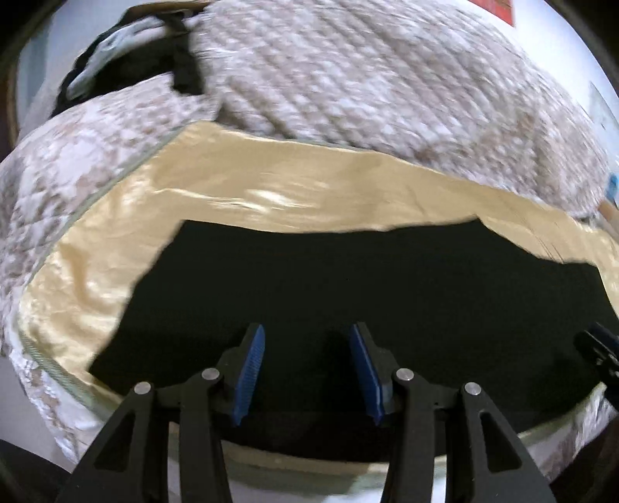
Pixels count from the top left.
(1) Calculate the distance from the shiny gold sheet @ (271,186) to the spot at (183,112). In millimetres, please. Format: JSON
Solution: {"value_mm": 277}
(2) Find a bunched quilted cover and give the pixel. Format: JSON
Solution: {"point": [368, 77]}
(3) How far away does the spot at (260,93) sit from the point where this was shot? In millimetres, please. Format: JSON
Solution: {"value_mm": 381}
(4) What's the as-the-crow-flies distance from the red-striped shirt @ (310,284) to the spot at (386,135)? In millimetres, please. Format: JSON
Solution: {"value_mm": null}
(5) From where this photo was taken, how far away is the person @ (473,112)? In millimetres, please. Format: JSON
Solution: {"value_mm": null}
